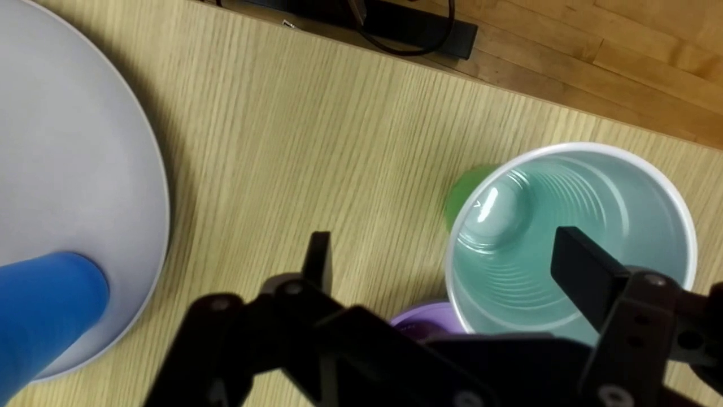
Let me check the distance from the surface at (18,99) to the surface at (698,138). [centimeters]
129.5 cm
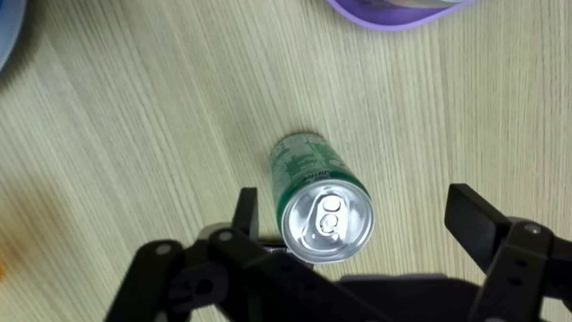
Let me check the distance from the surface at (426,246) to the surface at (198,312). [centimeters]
23.3 cm
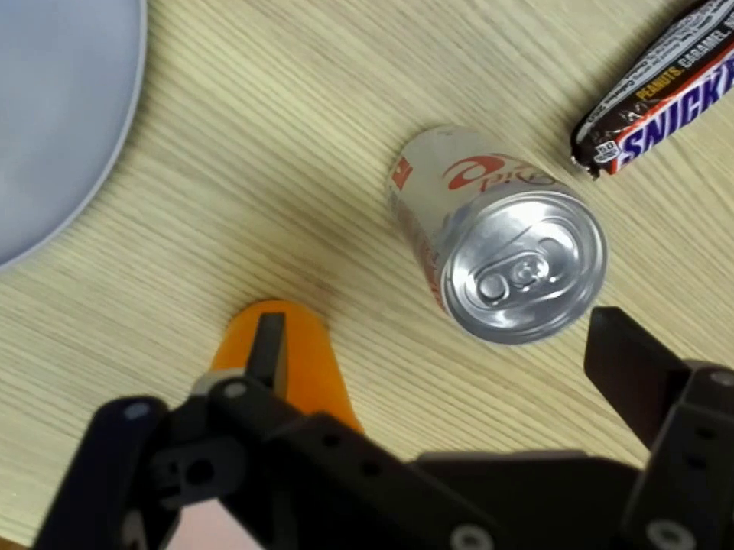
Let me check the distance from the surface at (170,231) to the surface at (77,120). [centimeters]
6.4 cm
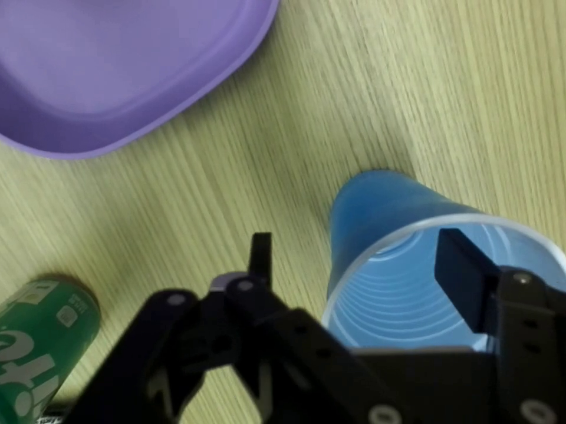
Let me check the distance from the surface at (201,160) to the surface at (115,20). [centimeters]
8.6 cm
